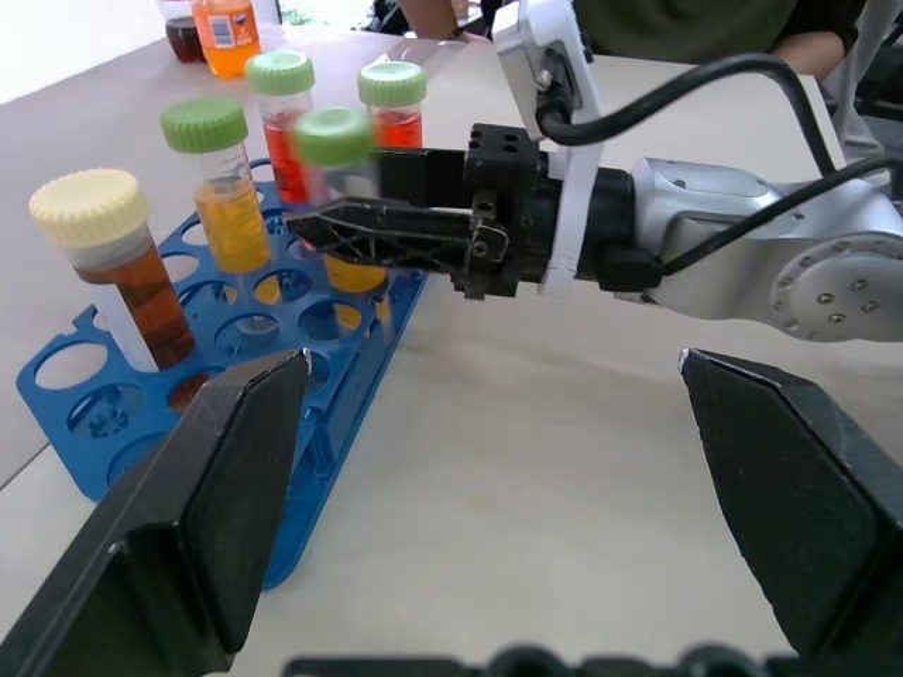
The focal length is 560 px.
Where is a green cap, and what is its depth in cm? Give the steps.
Position in the image: (199, 126)
Edge pixels: (164, 133), (244, 117)
Apparent span = sqrt((244 - 164)^2 + (133 - 117)^2) = 82 px
Physical span: about 3.2 cm
Distance from the camera = focal length * physical span / apparent span = 560 * 3.2 / 82 = 21.9 cm
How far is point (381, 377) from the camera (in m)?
0.28
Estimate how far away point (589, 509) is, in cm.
23.3
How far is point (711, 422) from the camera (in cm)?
9.3
